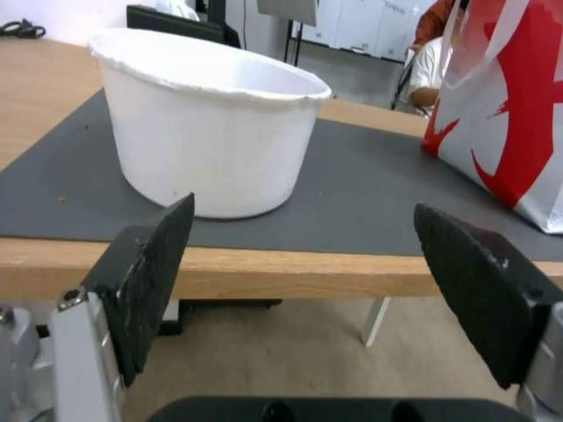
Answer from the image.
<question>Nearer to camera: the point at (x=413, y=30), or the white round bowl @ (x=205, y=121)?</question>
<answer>the white round bowl @ (x=205, y=121)</answer>
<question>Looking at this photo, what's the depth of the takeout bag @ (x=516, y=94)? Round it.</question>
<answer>0.40 meters</answer>
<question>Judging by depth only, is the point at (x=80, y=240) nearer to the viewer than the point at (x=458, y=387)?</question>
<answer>yes</answer>
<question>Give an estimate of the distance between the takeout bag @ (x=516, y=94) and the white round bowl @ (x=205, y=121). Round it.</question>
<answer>0.44 meters</answer>
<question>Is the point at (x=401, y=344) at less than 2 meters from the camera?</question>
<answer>yes</answer>
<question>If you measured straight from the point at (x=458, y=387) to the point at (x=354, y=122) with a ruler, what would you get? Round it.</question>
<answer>1.09 meters</answer>
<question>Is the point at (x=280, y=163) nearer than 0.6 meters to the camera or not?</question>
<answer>yes</answer>
